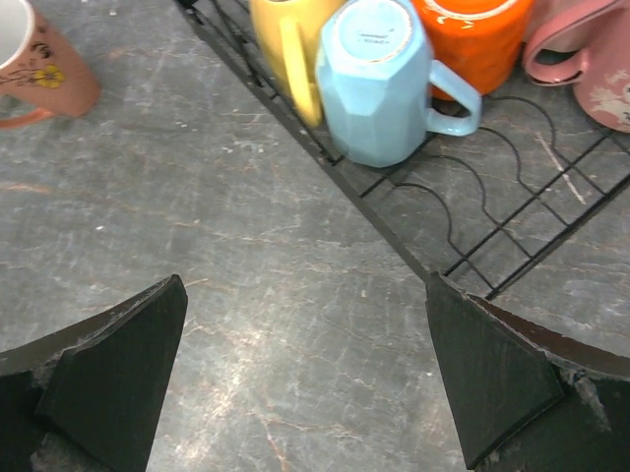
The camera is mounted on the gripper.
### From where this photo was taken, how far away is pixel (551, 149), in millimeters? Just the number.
347

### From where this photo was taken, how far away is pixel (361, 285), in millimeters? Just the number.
354

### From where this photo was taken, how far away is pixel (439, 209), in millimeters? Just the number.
355

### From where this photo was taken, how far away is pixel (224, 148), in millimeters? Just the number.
410

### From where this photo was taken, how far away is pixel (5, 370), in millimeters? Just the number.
68

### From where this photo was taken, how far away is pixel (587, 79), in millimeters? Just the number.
305

